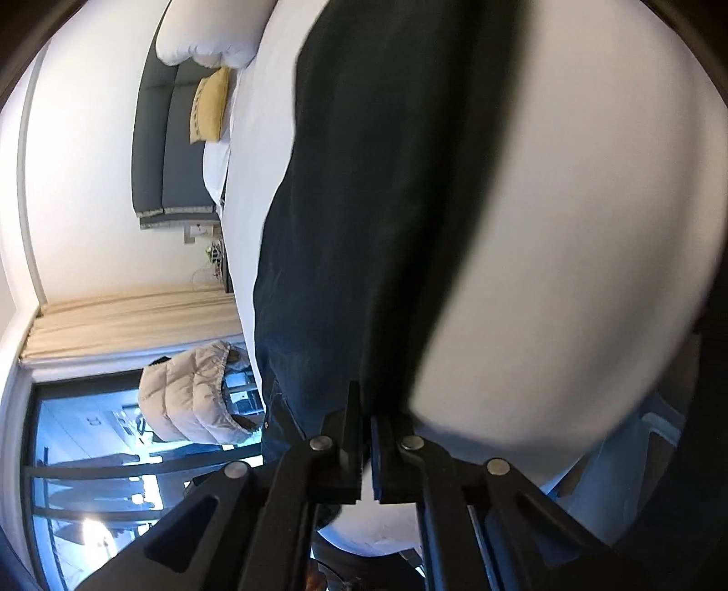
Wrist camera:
- The point at (373, 409) is it farther from camera than the point at (429, 461)? Return a boolean.
- True
- At which pixel can you see a grey headboard, and how far away, in meters? It may not be in the frame, in which case answer none.
- (168, 150), 1.218 metres
- Where along the depth axis is the beige puffer jacket, counting from the camera? It may not be in the frame, in which case answer none.
- 1.060 metres
- At what distance from the camera does the yellow cushion appear? It may not be in the frame, in which case answer none.
- 0.886 metres
- Identify the one closer to the camera: the point at (173, 252) or the point at (193, 366).
- The point at (193, 366)
